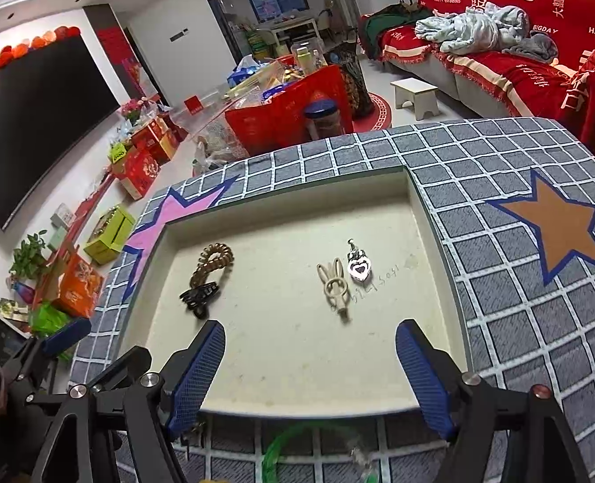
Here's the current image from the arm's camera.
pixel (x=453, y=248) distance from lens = 20.6cm
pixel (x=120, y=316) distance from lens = 28.8cm
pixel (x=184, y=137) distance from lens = 259.8cm
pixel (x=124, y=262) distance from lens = 36.5cm
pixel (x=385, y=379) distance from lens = 15.7cm
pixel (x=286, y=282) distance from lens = 23.6cm
